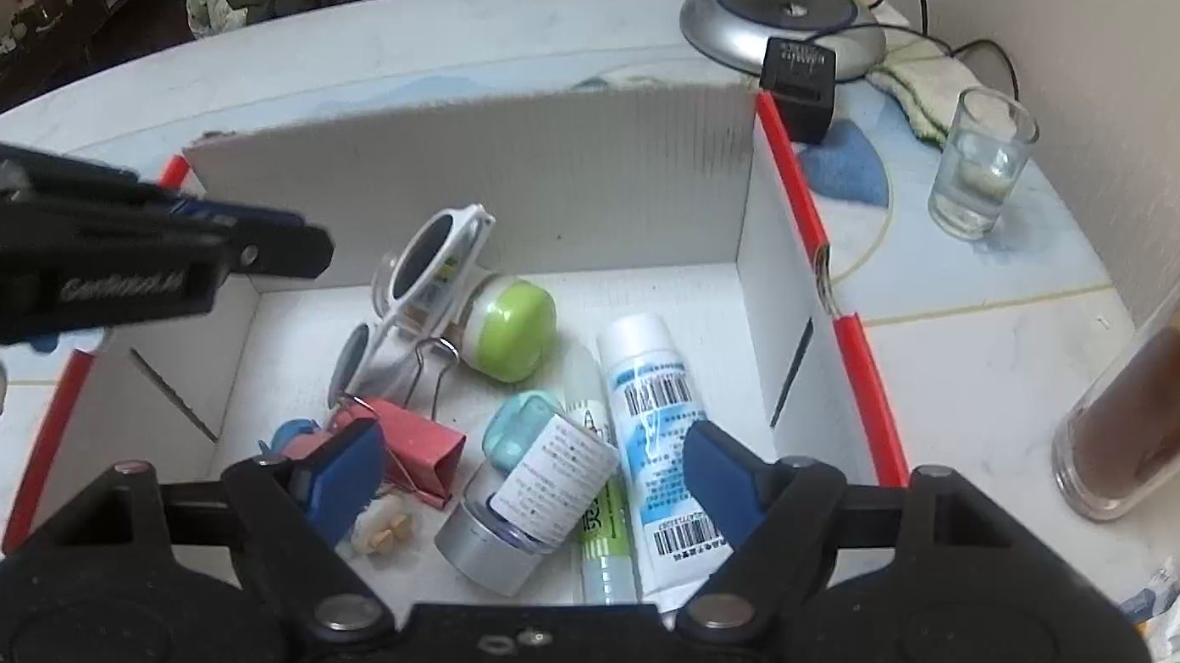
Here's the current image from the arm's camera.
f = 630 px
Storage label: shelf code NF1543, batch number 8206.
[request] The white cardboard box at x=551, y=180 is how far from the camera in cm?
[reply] 29 cm.
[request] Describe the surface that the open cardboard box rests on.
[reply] The box rests on a pale, marble-look tabletop with blue patches and yellow lines.
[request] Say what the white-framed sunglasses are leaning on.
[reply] The white-framed sunglasses are leaning on the jar with the green lid.
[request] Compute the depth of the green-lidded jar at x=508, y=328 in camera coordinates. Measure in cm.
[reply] 27 cm.
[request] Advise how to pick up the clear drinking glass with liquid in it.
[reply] Grip it gently and keep it upright.
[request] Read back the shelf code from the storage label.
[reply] The shelf code is NF1543.
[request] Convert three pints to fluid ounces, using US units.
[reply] 48 US fluid ounces
